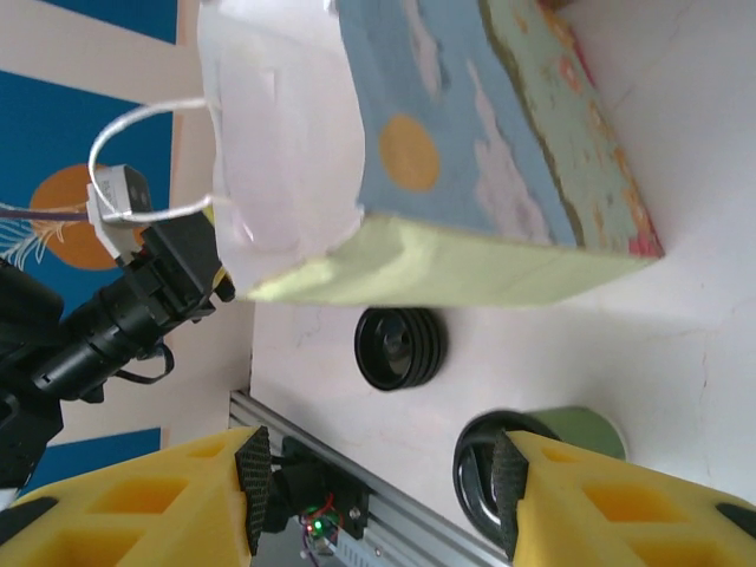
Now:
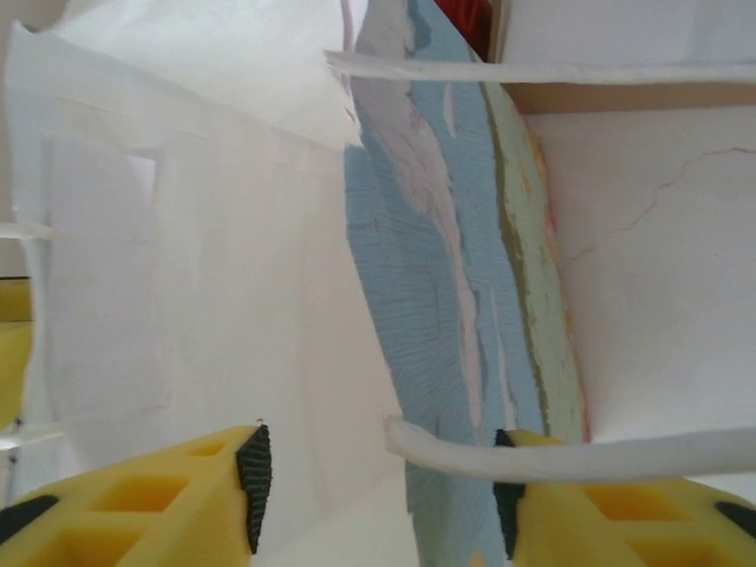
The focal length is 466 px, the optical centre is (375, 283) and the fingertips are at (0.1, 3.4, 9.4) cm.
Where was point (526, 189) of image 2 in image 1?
[520, 25]
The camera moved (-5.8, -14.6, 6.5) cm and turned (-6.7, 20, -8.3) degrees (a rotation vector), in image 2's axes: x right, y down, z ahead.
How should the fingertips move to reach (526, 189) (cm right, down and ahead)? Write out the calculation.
Same point in image 1: (520, 25)
Lens distortion: small
Corrected for the turn = (520, 25) rotated by (6.7, -20, 8.3) degrees = (397, -20)
Disparity in y = -20 - 189 = -209 px
Pixels from centre = -20 - 283 = -303 px
Depth = (focal length * move down - pixels from centre * move ahead) / disparity = (466 * (-14.6) - (-303) * 6.5) / (-209) = (-6803.6 - (-1969.5)) / (-209) = -4834.1 / (-209) = 23.1 cm
Right of the camera = (x - centre x) * depth / focal length = (526 - 375) * 23.1 / 466 = 7.5 cm
Down from the camera = (y - centre y) * depth / focal length = (189 - 283) * 23.1 / 466 = -4.7 cm
From the fingertips = (right, down, depth) - fingertips = (7.5, -4.7, 23.1) - (0.1, 3.4, 9.4) = (7.4, -8.1, 13.7) cm
If I closed now, would that point be between the fingertips? no
